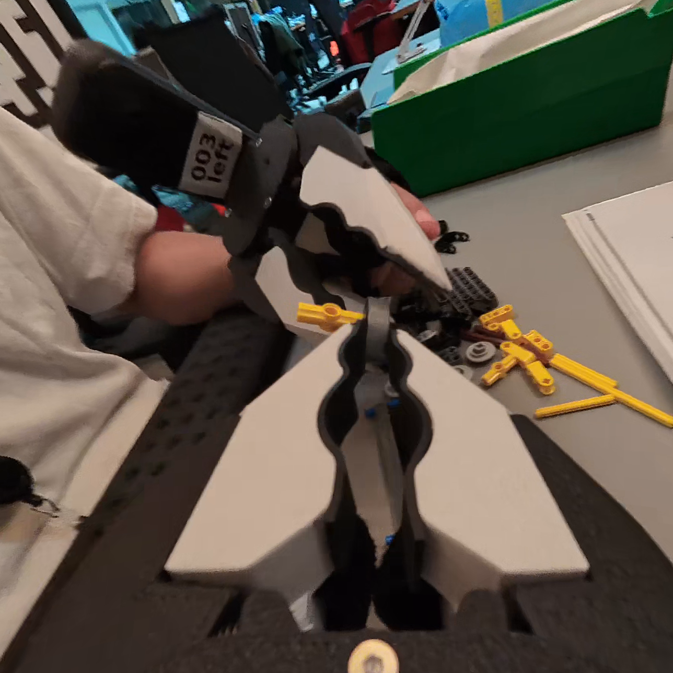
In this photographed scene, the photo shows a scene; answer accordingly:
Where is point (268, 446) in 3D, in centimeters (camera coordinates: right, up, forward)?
(-1.3, -2.3, 8.7)

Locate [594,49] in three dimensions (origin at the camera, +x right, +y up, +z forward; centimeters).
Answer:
(23.0, 25.0, 37.5)

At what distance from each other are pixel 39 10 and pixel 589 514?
88.2cm

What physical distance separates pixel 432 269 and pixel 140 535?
0.116 metres

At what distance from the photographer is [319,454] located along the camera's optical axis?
0.083 m

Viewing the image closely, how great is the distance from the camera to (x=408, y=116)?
44.2 cm

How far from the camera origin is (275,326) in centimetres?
37.3

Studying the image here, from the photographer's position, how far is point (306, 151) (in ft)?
0.693

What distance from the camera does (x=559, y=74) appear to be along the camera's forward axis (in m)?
0.392

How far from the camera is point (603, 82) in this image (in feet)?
1.280

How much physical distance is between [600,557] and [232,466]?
66mm

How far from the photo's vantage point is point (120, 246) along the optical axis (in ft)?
1.410

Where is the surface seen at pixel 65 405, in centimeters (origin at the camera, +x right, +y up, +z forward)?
(-20.0, -5.6, 33.9)

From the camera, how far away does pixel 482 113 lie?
0.427m

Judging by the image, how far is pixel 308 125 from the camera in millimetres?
215
